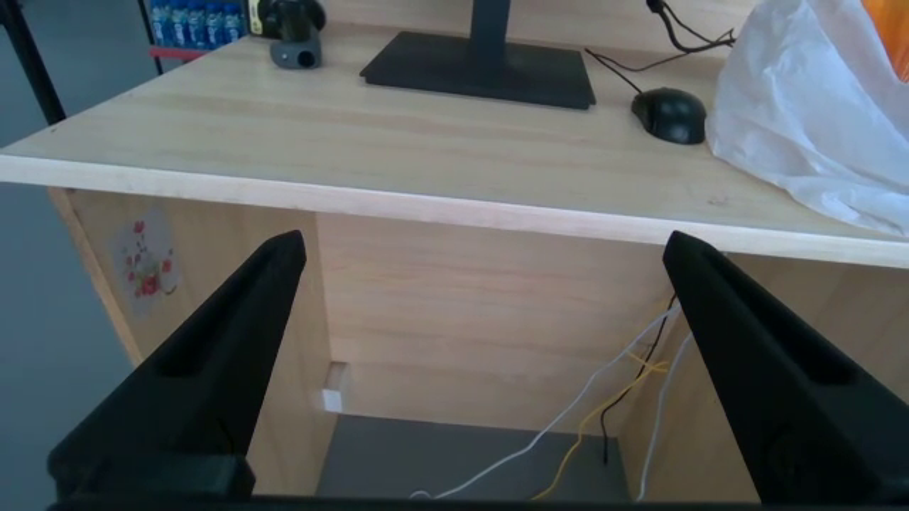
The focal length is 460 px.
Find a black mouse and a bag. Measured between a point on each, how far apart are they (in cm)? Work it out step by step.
Black mouse: at (671, 112), depth: about 38.6 cm
Bag: at (810, 115), depth: about 30.8 cm
Difference across the image: about 6.4 cm
Depth difference = 38.6 - 30.8 = 7.8 cm
Straight-line distance = sqrt(difference across the image^2 + depth difference^2) = sqrt(6.4^2 + 7.8^2) = 10.1 cm
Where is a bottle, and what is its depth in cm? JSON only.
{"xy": [181, 29], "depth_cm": 125.9}
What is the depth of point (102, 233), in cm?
39.2
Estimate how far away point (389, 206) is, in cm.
28.8
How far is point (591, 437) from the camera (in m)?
1.111
